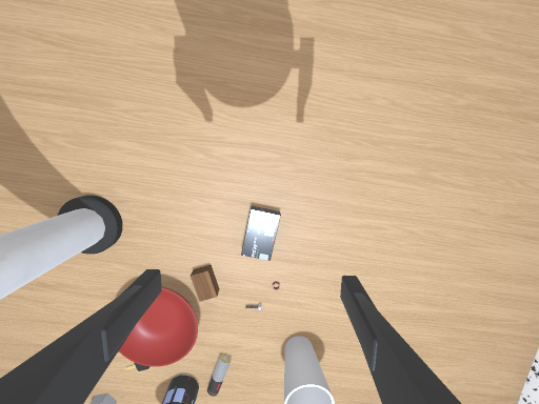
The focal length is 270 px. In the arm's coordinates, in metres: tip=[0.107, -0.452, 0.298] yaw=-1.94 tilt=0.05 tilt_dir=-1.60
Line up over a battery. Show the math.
Battery: at (219, 375)
Where the gripper would land: (258, 190)
Offset right in the picture ~ -0.060 m
Offset up in the picture ~ -0.317 m
Picture right, in the arm's axes = (cos(yaw), sin(yaw)) = (cos(-1.94), sin(-1.94)) = (-0.361, -0.933)
Picture up, in the arm's axes = (-sin(yaw), cos(yaw)) = (0.933, -0.361)
Move = offset right * picture right + offset up * picture up = -0.060 * (-0.361, -0.933) + (-0.317) * (0.933, -0.361) = (-0.274, 0.170) m
Target = tip + move = (0.107, -0.452) + (-0.274, 0.170) = (-0.167, -0.282) m
Distance to move = sqrt((-0.274)**2 + 0.170**2) = 0.322 m
Lined up already (within 0.02 m)? 0.322 >= 0.02, so no
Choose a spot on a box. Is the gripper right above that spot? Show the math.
Box: at (260, 233)
Where the gripper would land: (258, 190)
Offset right in the picture ~ 0.005 m
Offset up in the picture ~ -0.062 m
Picture right, in the arm's axes = (cos(yaw), sin(yaw)) = (cos(-1.94), sin(-1.94)) = (-0.361, -0.933)
Picture up, in the arm's axes = (-sin(yaw), cos(yaw)) = (0.933, -0.361)
Move = offset right * picture right + offset up * picture up = 0.005 * (-0.361, -0.933) + (-0.062) * (0.933, -0.361) = (-0.060, 0.018) m
Target = tip + move = (0.107, -0.452) + (-0.060, 0.018) = (0.047, -0.434) m
Distance to move = sqrt((-0.060)**2 + 0.018**2) = 0.063 m
Lined up (within 0.02 m)? 0.063 >= 0.02, so no
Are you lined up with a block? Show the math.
Block: at (204, 283)
Where the gripper would land: (258, 190)
Offset right in the picture ~ -0.081 m
Offset up in the picture ~ -0.147 m
Picture right, in the arm's axes = (cos(yaw), sin(yaw)) = (cos(-1.94), sin(-1.94)) = (-0.361, -0.933)
Picture up, in the arm's axes = (-sin(yaw), cos(yaw)) = (0.933, -0.361)
Move = offset right * picture right + offset up * picture up = -0.081 * (-0.361, -0.933) + (-0.147) * (0.933, -0.361) = (-0.108, 0.129) m
Target = tip + move = (0.107, -0.452) + (-0.108, 0.129) = (-0.001, -0.323) m
Distance to move = sqrt((-0.108)**2 + 0.129**2) = 0.168 m
Lined up (within 0.02 m)? 0.168 >= 0.02, so no
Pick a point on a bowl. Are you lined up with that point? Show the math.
Bowl: at (162, 331)
Where the gripper would land: (258, 190)
Offset right in the picture ~ -0.158 m
Offset up in the picture ~ -0.248 m
Picture right, in the arm's axes = (cos(yaw), sin(yaw)) = (cos(-1.94), sin(-1.94)) = (-0.361, -0.933)
Picture up, in the arm's axes = (-sin(yaw), cos(yaw)) = (0.933, -0.361)
Move = offset right * picture right + offset up * picture up = -0.158 * (-0.361, -0.933) + (-0.248) * (0.933, -0.361) = (-0.174, 0.237) m
Target = tip + move = (0.107, -0.452) + (-0.174, 0.237) = (-0.067, -0.215) m
Distance to move = sqrt((-0.174)**2 + 0.237**2) = 0.294 m
Lined up (within 0.02 m)? 0.294 >= 0.02, so no
